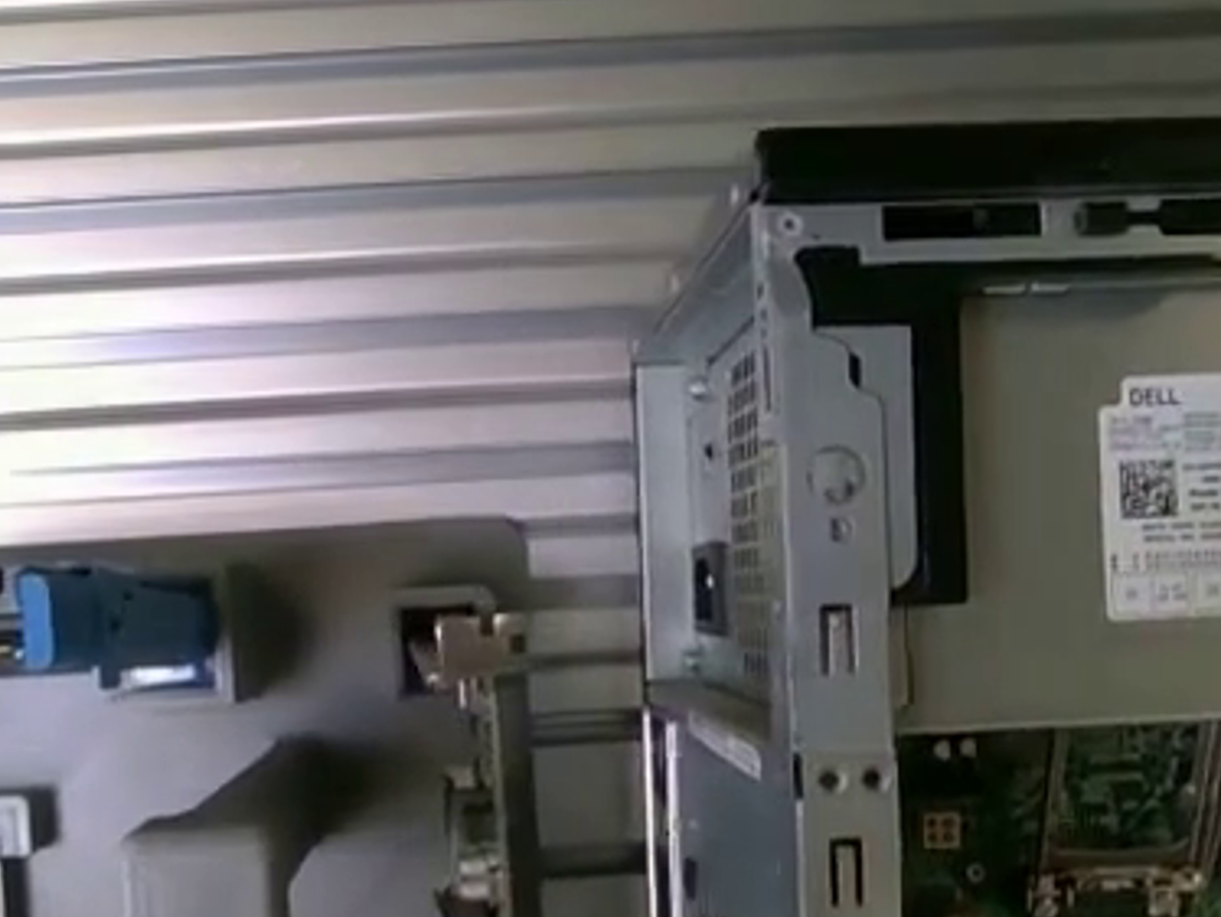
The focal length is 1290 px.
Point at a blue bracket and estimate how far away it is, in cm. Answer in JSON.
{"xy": [93, 618], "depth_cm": 22.8}
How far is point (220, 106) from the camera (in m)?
0.376
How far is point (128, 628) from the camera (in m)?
0.259
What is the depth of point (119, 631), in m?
0.250
